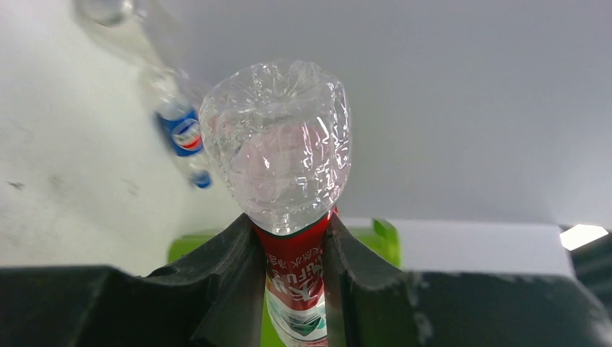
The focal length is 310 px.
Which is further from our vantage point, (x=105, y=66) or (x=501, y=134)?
(x=501, y=134)

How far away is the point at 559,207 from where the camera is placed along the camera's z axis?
2.673 ft

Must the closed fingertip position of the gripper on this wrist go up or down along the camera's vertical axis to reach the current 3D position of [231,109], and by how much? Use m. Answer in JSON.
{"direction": "up", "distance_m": 0.039}

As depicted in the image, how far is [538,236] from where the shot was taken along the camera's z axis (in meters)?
0.899

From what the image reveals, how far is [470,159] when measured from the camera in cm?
67.7

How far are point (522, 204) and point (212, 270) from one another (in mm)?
960

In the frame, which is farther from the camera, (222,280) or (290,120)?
(290,120)

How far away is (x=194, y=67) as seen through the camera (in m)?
0.520

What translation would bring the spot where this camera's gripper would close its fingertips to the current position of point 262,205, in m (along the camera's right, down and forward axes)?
(-0.009, -0.008, -0.047)

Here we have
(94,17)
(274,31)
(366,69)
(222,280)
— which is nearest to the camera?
(222,280)

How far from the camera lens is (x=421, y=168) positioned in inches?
28.55

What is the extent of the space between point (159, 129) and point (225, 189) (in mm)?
304

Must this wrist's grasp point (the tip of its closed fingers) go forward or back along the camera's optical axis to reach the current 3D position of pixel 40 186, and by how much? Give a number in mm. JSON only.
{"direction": "forward", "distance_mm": 155}

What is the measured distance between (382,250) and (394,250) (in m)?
0.018

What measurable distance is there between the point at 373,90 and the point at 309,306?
465mm

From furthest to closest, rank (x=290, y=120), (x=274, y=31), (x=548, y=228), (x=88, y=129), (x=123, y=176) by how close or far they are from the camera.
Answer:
(x=548, y=228)
(x=274, y=31)
(x=123, y=176)
(x=88, y=129)
(x=290, y=120)

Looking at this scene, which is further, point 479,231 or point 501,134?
point 479,231

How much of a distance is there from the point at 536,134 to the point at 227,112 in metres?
0.683

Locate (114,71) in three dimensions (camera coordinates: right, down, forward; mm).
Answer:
(-246, -137, 401)

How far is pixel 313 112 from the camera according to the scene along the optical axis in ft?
0.332

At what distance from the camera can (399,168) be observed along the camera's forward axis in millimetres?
734

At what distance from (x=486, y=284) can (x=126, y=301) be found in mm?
39

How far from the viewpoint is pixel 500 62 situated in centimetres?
46.7

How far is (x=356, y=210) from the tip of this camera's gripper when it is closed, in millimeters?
820

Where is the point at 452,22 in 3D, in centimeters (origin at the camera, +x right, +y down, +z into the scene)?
(20.2, -21.1, 42.0)

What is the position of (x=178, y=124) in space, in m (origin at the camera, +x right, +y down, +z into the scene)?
(-0.194, -0.081, 0.481)

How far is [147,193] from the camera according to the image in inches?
18.66
